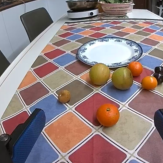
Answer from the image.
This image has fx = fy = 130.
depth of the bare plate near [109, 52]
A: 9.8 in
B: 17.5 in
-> B
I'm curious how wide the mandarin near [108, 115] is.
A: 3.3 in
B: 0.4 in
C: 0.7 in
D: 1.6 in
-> D
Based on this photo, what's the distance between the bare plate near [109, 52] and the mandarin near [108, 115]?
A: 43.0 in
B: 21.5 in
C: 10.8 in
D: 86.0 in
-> C
